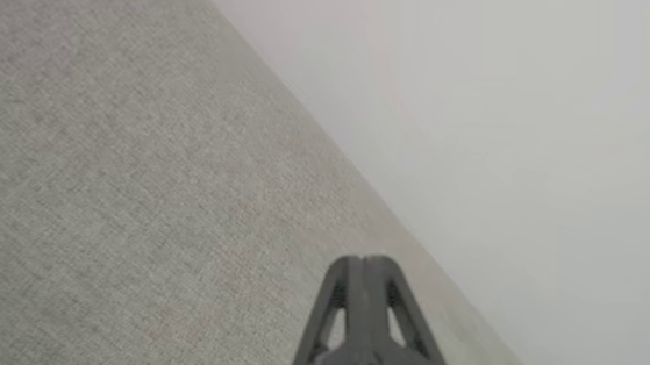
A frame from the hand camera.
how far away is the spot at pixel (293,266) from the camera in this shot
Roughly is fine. ~304mm
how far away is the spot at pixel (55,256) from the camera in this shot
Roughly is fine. ~206mm
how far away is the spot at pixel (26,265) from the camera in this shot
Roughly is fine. ~196mm
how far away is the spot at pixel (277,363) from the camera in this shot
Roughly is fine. ~257mm
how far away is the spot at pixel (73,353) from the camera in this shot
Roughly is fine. ~193mm
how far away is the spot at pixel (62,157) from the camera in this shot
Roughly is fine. ~232mm
